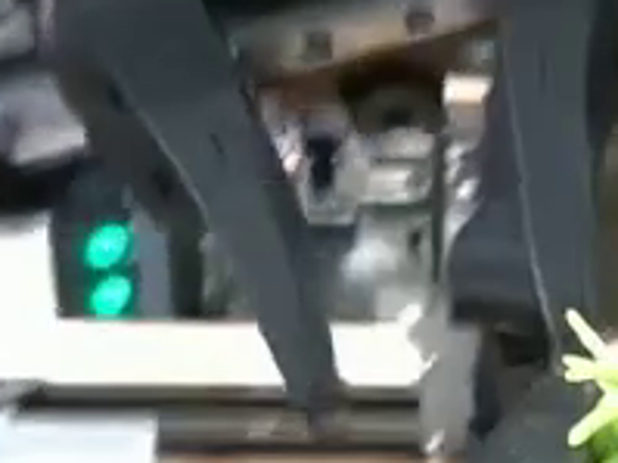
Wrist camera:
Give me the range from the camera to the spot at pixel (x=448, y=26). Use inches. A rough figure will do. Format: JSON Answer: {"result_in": 8}
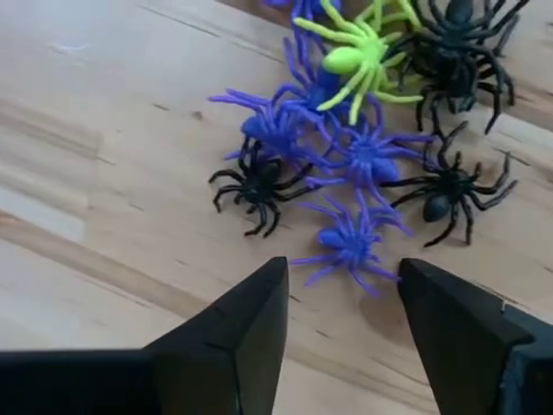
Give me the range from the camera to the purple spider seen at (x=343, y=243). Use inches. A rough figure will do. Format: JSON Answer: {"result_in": 4}
